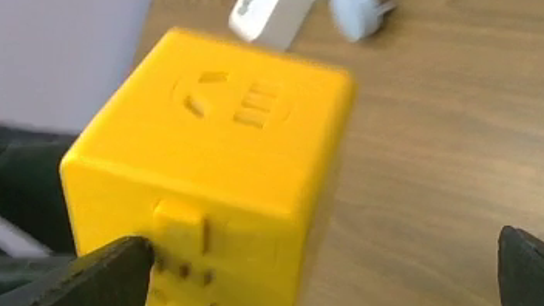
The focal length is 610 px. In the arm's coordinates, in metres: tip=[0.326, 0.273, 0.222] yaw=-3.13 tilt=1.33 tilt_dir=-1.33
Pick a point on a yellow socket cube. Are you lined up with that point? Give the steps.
Yellow socket cube: at (207, 159)
Going straight down, the gripper lands at: (321, 247)
Offset right in the image ≈ -0.008 m
Offset up in the image ≈ 0.017 m
Image right, in the arm's axes = (cos(yaw), sin(yaw)) = (cos(-3.13), sin(-3.13)) = (-1.000, -0.012)
Image up, in the arm's axes = (-sin(yaw), cos(yaw)) = (0.012, -1.000)
Move = offset right × image right + offset up × image up = -0.008 × (-1.000, -0.012) + 0.017 × (0.012, -1.000) = (0.008, -0.017) m
Target = tip + move = (0.326, 0.273) + (0.008, -0.017) = (0.334, 0.256) m
Distance to move = √(0.008² + (-0.017)²) = 0.019 m
Lined up (within 0.02 m)? 0.019 < 0.02, so yes
